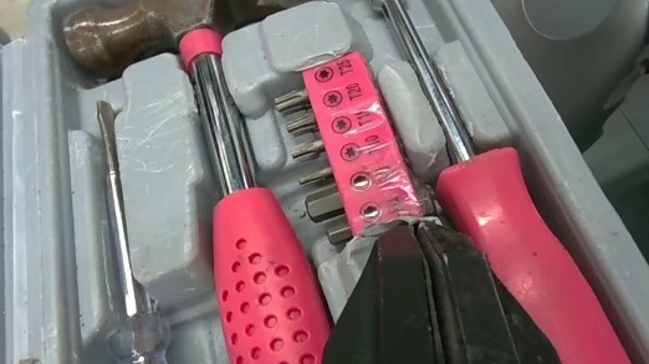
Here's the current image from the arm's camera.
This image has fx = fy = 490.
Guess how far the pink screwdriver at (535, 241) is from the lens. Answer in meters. Somewhere near 0.092 m.
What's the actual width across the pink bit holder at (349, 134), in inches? roughly 0.6 in
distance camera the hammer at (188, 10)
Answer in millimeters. 129 mm from the camera.
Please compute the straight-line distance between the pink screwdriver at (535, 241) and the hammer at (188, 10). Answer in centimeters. The distance is about 10.5 cm.
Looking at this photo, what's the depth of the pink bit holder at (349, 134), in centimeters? I'd estimate 10.8 cm.
